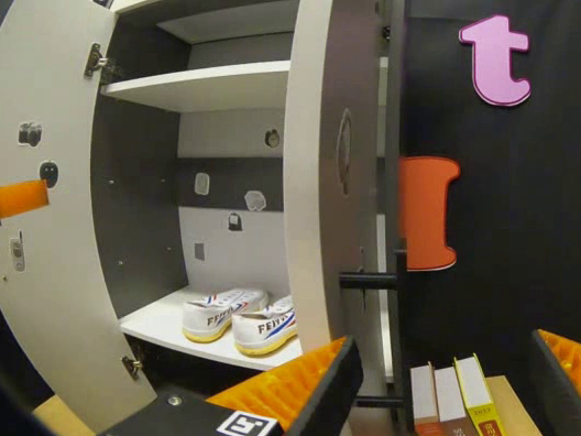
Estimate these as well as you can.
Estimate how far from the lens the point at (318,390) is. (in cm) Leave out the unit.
10.9
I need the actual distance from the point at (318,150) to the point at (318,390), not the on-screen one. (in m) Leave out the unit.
0.099
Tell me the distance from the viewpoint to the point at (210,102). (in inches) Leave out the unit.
24.0
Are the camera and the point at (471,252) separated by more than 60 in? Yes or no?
No.
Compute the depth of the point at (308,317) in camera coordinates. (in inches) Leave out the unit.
5.9
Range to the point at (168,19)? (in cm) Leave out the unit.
52.9
